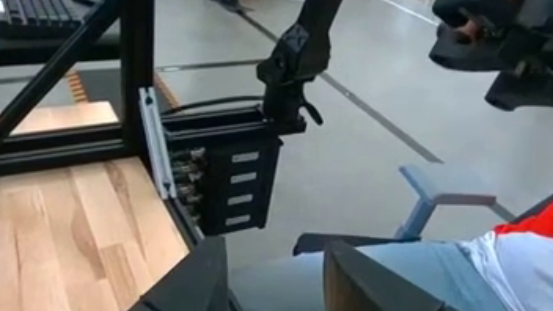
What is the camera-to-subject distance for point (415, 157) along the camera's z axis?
2.443 meters

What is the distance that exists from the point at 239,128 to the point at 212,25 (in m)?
2.807

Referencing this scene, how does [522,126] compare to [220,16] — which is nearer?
[522,126]

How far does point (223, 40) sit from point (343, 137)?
118.5cm

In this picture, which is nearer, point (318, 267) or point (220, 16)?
point (318, 267)

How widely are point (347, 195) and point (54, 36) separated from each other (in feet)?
4.761

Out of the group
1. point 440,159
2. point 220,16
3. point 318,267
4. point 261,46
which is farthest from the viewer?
point 220,16

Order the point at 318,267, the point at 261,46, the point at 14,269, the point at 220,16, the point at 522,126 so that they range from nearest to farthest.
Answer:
the point at 14,269
the point at 318,267
the point at 522,126
the point at 261,46
the point at 220,16

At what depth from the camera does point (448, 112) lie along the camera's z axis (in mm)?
2919

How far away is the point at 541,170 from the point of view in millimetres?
2508

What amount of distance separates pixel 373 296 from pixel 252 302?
0.747 metres

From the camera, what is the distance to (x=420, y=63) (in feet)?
11.442

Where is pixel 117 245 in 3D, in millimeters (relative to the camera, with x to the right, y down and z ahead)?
(-181, 102, 561)

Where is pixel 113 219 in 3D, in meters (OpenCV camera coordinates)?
(-0.196, 0.077, 0.596)

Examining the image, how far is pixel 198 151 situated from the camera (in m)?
0.770

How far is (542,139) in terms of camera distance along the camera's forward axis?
2.792m

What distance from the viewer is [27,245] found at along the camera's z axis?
0.536 meters

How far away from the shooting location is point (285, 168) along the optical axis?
86.45 inches

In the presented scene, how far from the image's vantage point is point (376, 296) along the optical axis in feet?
0.261

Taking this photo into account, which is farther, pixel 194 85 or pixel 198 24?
pixel 198 24

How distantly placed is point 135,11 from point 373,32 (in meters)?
3.560

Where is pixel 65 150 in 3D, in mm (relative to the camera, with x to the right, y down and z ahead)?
(-290, -8, 676)

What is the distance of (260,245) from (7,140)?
119.0cm
